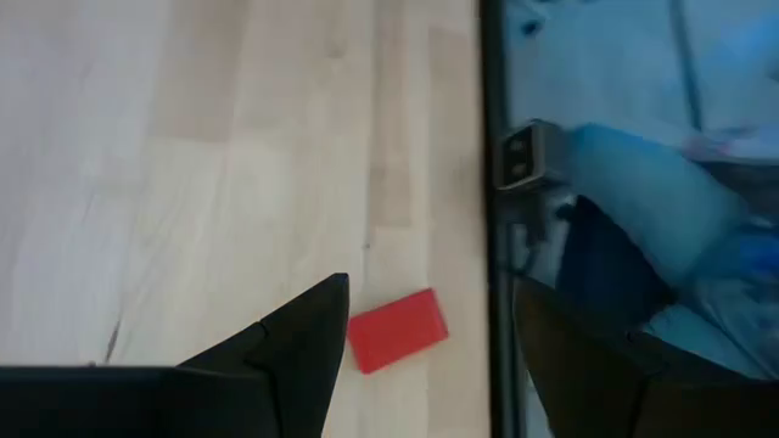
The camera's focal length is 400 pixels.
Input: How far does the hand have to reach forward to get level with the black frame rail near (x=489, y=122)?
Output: About 0.235 m, forward only.
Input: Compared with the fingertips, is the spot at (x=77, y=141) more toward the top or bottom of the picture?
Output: The spot at (x=77, y=141) is nearer the top of the picture than the fingertips.
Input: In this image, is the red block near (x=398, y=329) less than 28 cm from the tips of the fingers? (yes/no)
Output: Yes
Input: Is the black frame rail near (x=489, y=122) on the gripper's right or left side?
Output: Confirmed: right.
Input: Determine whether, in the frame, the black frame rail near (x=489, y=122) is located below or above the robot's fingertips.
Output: In the frame, the black frame rail near (x=489, y=122) is above the robot's fingertips.
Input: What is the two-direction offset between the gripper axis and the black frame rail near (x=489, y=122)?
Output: It's 0.068 m to the right and 0.023 m up.
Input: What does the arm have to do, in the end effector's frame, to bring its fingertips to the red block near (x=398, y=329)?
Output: In gripper coordinates, the offset from the fingertips to the red block near (x=398, y=329) is 0.007 m to the left, 0.090 m down and 0.111 m forward.
